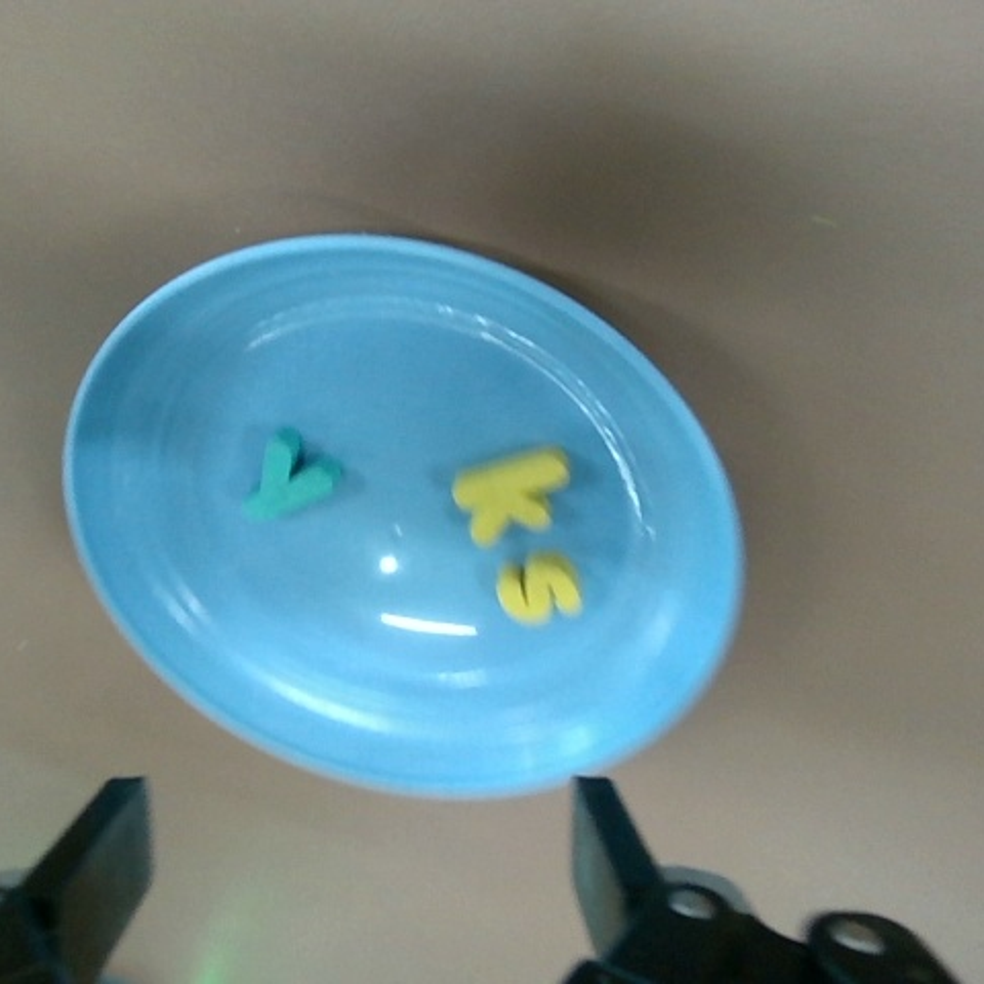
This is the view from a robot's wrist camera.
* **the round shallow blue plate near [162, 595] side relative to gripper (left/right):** left
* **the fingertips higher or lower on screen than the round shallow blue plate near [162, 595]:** lower
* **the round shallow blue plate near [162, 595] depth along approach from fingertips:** 10.8 centimeters
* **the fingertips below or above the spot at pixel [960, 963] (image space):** above
